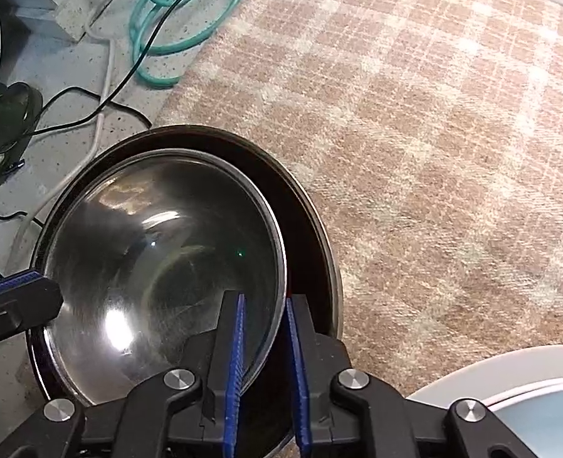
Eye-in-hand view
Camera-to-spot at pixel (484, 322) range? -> Approximately 16.0 cm.
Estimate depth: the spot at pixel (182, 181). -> Approximately 15.0 cm.
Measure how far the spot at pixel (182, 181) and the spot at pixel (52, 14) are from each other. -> Approximately 35.5 cm.
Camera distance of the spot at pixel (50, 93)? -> Approximately 35.2 cm.
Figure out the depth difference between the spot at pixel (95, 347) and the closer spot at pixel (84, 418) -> Approximately 8.7 cm.
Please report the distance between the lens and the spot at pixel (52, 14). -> Approximately 32.8 cm.
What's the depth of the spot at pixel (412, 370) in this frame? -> Approximately 16.4 cm.
